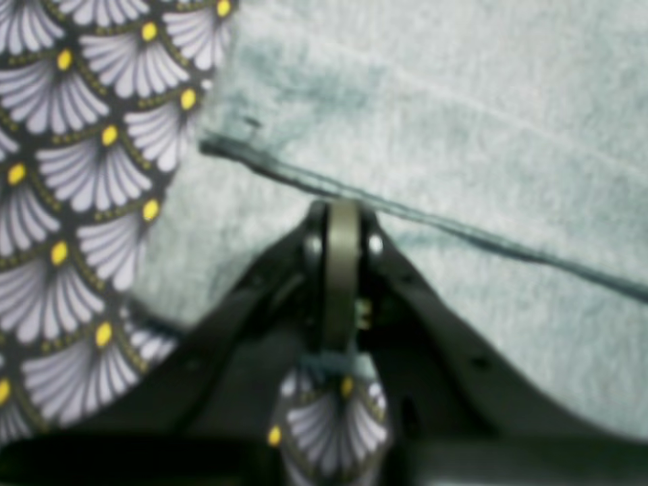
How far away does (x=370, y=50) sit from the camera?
0.141 meters

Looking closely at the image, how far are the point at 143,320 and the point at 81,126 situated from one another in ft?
0.217

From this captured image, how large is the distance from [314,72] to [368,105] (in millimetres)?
23

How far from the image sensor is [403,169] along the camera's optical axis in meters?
0.134

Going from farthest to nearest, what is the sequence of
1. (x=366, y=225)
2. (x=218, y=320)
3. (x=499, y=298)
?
(x=499, y=298) > (x=366, y=225) > (x=218, y=320)

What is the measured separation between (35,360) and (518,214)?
171 mm

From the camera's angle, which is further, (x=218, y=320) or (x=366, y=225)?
(x=366, y=225)

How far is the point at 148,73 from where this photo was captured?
0.415ft

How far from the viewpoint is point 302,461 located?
118 mm

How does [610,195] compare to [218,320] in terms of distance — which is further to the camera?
[610,195]

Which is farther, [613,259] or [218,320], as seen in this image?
[613,259]

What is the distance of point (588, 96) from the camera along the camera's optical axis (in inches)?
6.28

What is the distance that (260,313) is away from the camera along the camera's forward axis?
77 millimetres

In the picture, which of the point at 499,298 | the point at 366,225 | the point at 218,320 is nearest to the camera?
the point at 218,320

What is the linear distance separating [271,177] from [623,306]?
15.1 cm

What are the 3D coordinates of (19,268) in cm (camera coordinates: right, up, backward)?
(-9.2, -0.8, -11.3)

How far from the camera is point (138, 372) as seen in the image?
114mm

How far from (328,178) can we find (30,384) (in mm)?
110

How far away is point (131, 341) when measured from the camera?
11.5 centimetres

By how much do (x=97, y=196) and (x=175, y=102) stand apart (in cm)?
4.0

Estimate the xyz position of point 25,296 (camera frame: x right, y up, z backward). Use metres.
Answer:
(-0.090, -0.016, -0.112)

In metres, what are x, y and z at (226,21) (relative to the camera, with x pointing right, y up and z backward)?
(-0.035, 0.080, -0.134)

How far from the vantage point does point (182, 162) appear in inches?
4.92
